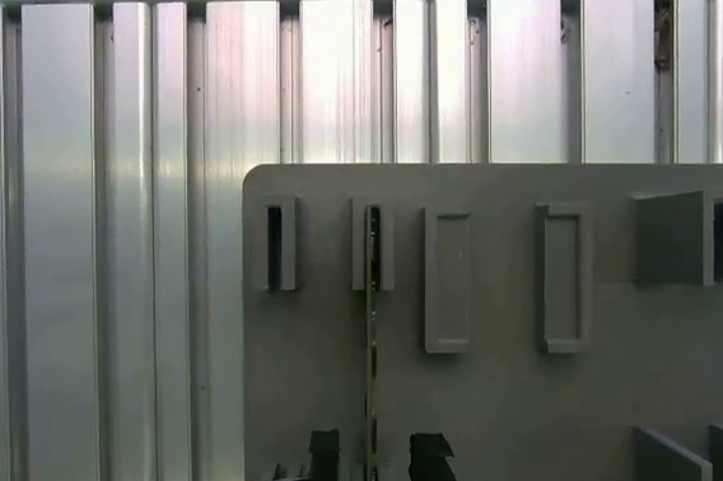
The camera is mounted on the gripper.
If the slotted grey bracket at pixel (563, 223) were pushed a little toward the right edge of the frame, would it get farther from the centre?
Yes
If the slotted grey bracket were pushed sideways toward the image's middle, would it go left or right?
Left
